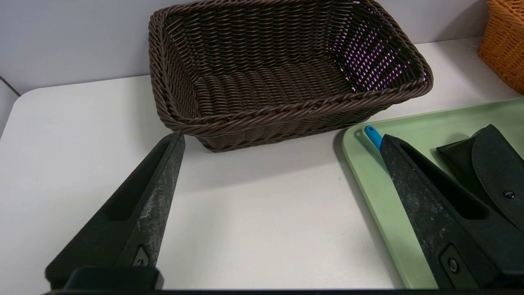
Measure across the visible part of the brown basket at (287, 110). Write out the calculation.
Real size ≈ 30.0 cm
Edge pixels: (152, 86), (411, 42)
Apparent size = √((411 - 152)² + (86 - 42)²) = 263 px
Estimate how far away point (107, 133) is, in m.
0.351
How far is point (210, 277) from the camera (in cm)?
26.0
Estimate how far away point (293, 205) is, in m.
0.303
